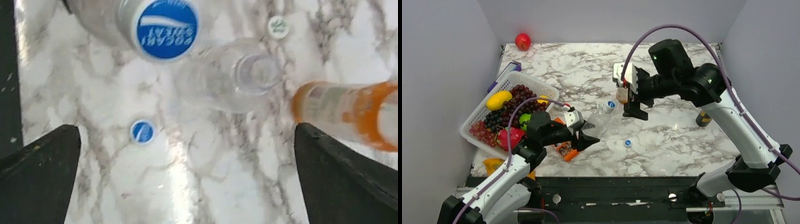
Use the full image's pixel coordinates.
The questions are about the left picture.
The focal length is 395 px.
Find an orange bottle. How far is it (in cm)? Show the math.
Position in the image: (369, 117)
Endpoints: (374, 84), (374, 149)
Size in the image = 149 - 84 = 65 px
True size: about 5.9 cm
Depth = focal length * true size / size in the image = 395 * 5.9 / 65 = 35.9 cm
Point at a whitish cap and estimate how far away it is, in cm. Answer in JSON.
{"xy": [279, 25], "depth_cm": 49.9}
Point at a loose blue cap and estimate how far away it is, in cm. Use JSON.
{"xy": [142, 130], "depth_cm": 45.6}
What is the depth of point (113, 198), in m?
0.46
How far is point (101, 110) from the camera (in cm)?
46.1
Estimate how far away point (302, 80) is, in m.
0.51
